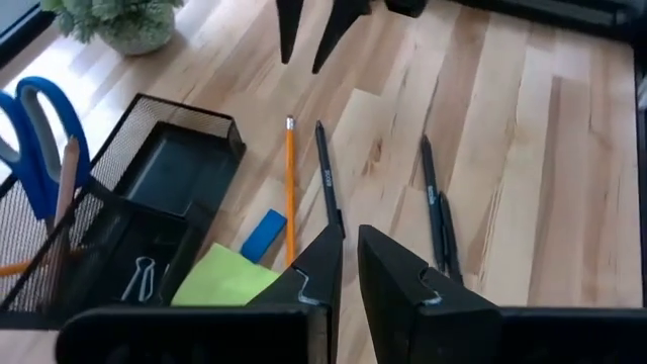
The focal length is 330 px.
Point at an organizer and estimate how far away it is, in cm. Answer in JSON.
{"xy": [143, 211], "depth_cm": 28.1}
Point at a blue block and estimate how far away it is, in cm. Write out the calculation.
Location: (257, 244)
Endpoints: (246, 258), (279, 214)
Apparent size = sqrt((279 - 246)^2 + (258 - 214)^2) = 55 px
Physical size: about 4.9 cm
Depth = focal length * physical size / apparent size = 330 * 4.9 / 55 = 29.4 cm
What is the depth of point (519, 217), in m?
0.32
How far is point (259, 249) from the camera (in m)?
0.30
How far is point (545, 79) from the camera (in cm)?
39.7
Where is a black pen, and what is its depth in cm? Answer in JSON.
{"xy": [334, 212], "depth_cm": 31.4}
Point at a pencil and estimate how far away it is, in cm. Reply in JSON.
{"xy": [290, 239], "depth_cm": 30.3}
